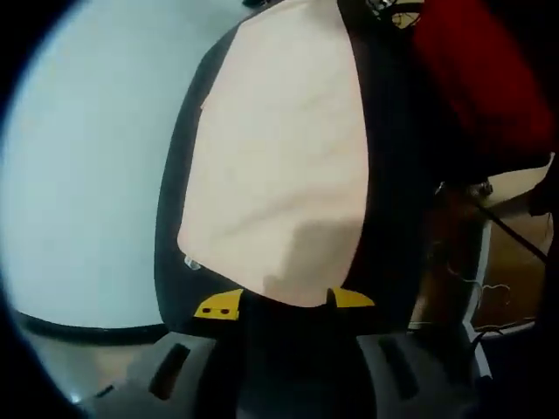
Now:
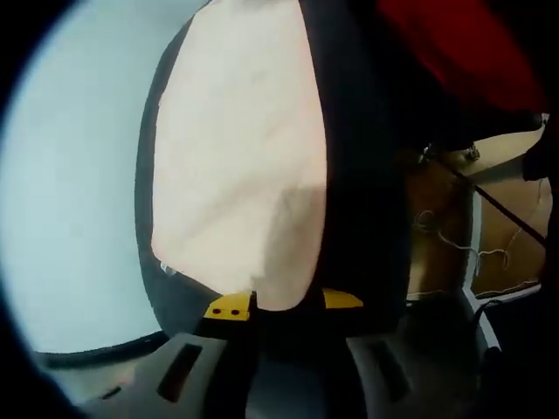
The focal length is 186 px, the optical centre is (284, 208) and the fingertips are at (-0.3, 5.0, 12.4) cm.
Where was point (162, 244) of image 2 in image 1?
[191, 241]
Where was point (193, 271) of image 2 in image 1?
[219, 267]
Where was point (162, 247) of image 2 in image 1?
[191, 243]
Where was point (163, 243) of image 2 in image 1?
[193, 240]
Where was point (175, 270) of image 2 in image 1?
[201, 264]
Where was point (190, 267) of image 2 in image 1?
[217, 263]
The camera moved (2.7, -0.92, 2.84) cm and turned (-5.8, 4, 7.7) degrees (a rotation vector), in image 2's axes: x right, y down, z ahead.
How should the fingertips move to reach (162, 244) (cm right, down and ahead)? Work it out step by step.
Match in image 1: (191, 241)
Lens distortion: too large to triangulate
Estimated depth ≈ 25.7 cm
Right of the camera ≈ -20.5 cm
Down from the camera ≈ 6.0 cm
From the fingertips = (right, down, depth) - fingertips = (-20.5, 6.0, 25.7) - (-0.3, 5.0, 12.4) = (-20.2, 1.0, 13.3) cm
Between the fingers? no
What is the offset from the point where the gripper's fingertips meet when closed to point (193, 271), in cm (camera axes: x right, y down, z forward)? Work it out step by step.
Match in image 1: (219, 267)
Lens distortion: too large to triangulate
Estimated depth ≈ 19.7 cm
Right of the camera ≈ -11.1 cm
Down from the camera ≈ 7.6 cm
From the fingertips = (right, down, depth) - fingertips = (-11.1, 7.6, 19.7) - (-0.3, 5.0, 12.4) = (-10.8, 2.6, 7.3) cm
Between the fingers? no
